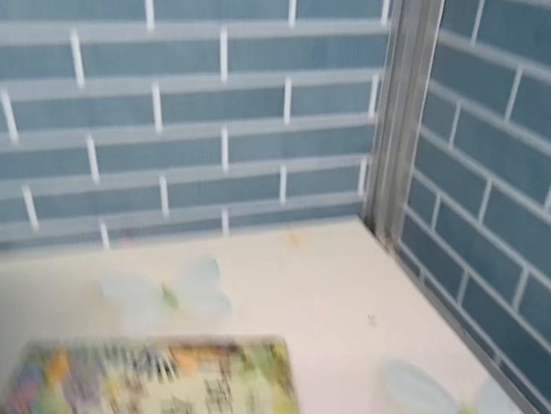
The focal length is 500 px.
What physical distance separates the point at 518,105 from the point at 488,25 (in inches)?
2.72

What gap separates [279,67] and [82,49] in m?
0.169

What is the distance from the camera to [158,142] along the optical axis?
466 mm

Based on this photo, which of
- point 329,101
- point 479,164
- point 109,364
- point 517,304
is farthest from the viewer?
point 329,101

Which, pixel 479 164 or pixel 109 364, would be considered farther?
pixel 479 164

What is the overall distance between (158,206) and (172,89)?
107 mm

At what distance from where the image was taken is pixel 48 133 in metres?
0.440

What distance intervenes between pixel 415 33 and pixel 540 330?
261 millimetres

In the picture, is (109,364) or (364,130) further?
(364,130)

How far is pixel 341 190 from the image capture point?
52.9 centimetres

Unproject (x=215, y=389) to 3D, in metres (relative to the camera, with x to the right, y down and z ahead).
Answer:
(-0.040, 0.112, 0.314)

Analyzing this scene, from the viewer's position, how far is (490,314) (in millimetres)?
434

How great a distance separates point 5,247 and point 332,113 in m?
0.340

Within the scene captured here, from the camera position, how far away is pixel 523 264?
39.6cm

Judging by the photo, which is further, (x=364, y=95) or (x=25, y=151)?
(x=364, y=95)

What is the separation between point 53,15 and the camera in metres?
0.405

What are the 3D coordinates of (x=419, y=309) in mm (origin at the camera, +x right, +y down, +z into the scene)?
(118, 81, 413)

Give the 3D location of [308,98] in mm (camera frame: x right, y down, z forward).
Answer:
(29, -91, 482)

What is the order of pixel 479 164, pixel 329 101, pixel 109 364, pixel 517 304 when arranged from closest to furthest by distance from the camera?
pixel 109 364, pixel 517 304, pixel 479 164, pixel 329 101

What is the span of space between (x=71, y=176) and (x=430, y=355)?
34.3 centimetres

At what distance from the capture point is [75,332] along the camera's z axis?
0.360 metres

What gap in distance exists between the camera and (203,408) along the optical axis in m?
0.299

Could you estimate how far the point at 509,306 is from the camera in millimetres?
414
